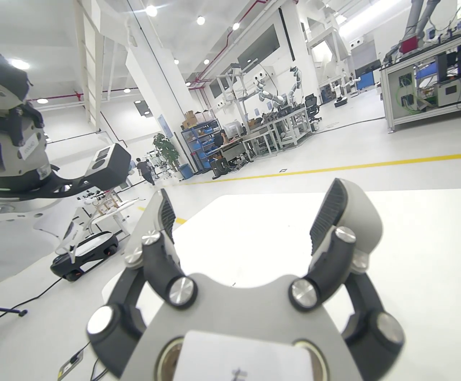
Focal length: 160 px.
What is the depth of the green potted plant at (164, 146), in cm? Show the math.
Physical span ≈ 126.7 cm
Opposite edges: (155, 135), (178, 163)
Span in pixels = √((178 − 155)² + (163 − 135)²) = 36 px
Depth = focal length × physical span / span in pixels = 160 × 126.7 / 36 = 563.1 cm
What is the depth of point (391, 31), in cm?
469.5
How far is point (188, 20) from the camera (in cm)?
541.9
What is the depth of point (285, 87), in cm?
624.1
